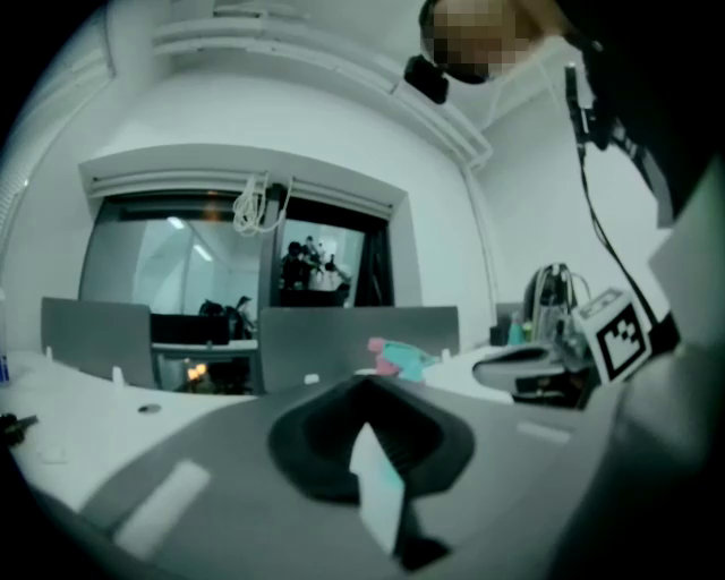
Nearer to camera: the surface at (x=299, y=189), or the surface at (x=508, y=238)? The surface at (x=299, y=189) is nearer the lens.
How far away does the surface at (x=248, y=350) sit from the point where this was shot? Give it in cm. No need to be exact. I'd estimate 111 cm.
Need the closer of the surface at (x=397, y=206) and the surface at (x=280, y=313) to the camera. That would be the surface at (x=280, y=313).
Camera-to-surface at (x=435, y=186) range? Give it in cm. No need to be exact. I'd estimate 123 cm.
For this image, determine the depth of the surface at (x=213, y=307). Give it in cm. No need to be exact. It's 100 cm away.
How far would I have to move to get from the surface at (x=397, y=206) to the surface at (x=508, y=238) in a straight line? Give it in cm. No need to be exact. Looks like 135 cm.
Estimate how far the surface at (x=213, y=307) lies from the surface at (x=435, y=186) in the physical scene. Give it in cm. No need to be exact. It's about 197 cm.
